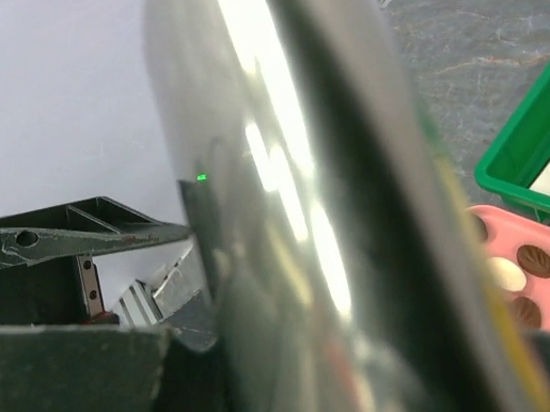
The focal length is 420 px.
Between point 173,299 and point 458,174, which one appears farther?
point 173,299

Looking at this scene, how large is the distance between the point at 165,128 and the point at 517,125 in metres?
0.505

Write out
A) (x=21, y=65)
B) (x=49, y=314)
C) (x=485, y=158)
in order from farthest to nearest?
(x=21, y=65)
(x=485, y=158)
(x=49, y=314)

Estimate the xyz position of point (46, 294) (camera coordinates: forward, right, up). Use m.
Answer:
(0.237, -0.131, -0.050)

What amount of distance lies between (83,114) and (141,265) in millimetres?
300

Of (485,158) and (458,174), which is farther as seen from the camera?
(458,174)

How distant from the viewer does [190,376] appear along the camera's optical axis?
0.042m

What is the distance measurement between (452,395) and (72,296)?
0.264 metres

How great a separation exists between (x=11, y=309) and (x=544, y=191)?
1.469 feet

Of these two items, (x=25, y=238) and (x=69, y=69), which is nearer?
(x=25, y=238)

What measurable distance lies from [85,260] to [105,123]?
429 millimetres

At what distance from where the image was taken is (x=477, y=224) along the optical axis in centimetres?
43.7

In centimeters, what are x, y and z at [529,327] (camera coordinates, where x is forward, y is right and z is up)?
(37.3, 22.5, -10.7)

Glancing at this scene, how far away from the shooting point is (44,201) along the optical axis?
63.0 centimetres

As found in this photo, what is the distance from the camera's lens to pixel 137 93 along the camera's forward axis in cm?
63.7

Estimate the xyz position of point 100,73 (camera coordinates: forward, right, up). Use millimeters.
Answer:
(597, -254, 194)

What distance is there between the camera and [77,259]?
0.827 ft

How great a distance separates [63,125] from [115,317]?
0.431m

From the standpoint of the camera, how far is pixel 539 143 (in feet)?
1.440

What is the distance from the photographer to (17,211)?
2.016 ft

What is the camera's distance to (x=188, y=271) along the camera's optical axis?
2.312 ft

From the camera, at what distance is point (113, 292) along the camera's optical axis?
0.771 m

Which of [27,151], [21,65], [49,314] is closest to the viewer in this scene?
[49,314]
